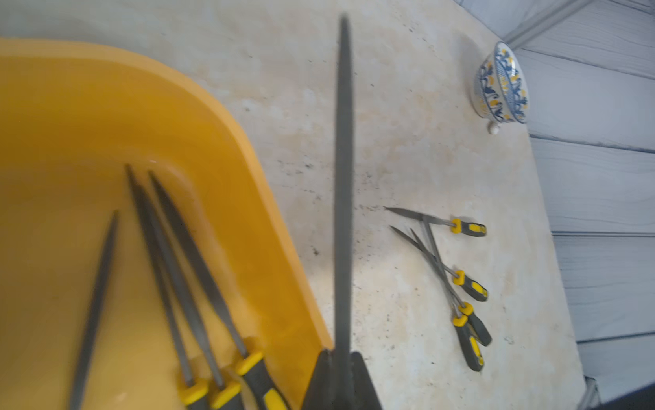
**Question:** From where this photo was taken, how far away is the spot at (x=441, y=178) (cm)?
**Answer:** Roughly 34.9 centimetres.

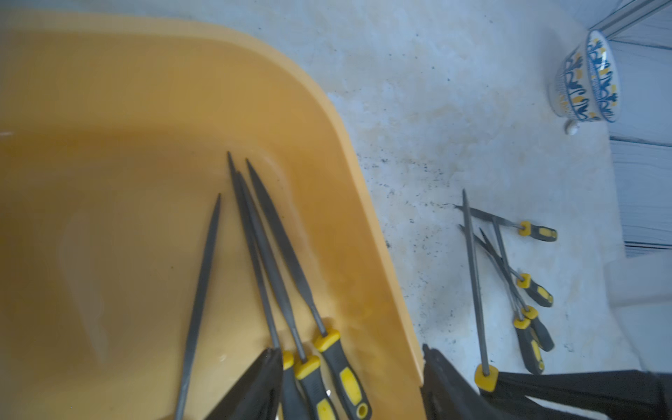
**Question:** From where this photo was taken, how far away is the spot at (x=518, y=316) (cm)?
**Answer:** Roughly 27.2 centimetres.

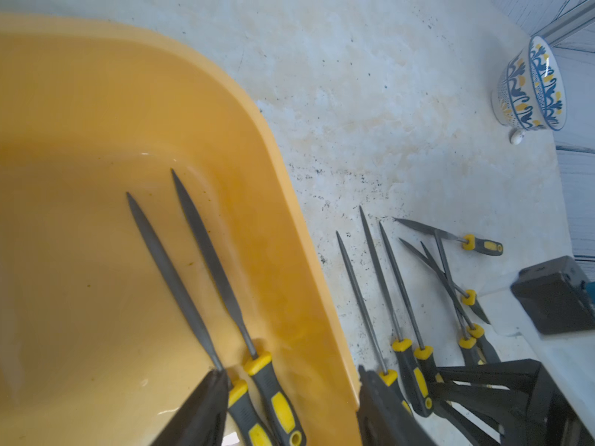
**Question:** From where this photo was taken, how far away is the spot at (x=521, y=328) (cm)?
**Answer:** Roughly 14.8 centimetres.

